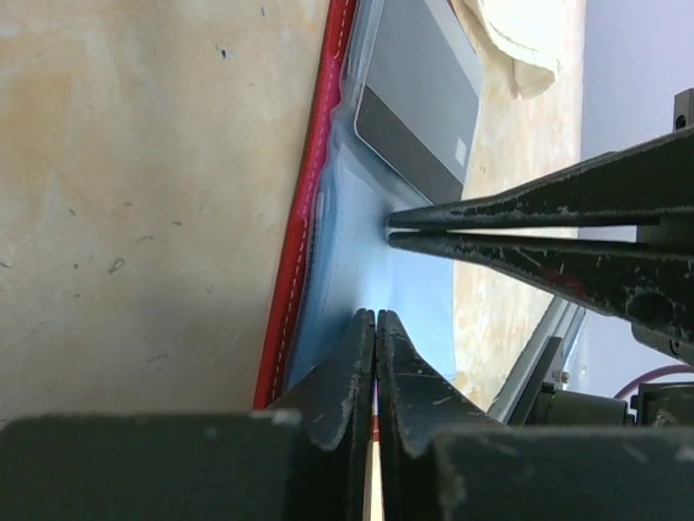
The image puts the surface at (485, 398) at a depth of 300 mm.
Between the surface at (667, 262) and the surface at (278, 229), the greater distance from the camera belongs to the surface at (278, 229).
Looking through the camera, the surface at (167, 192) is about 100 mm away.
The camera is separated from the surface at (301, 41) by 130 mm.
